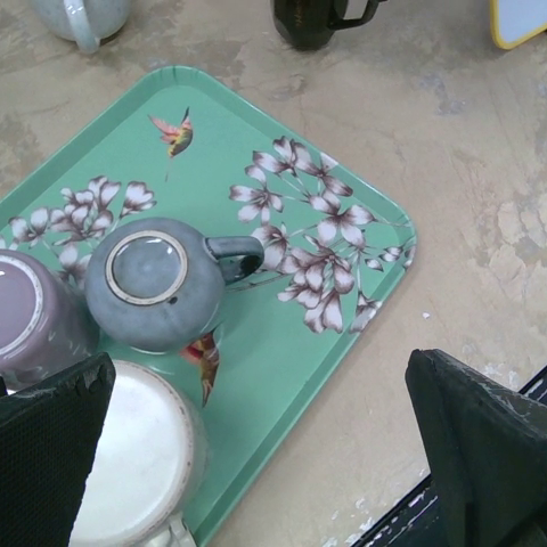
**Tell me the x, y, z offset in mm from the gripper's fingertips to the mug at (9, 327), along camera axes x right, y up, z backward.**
[-171, -6, -155]

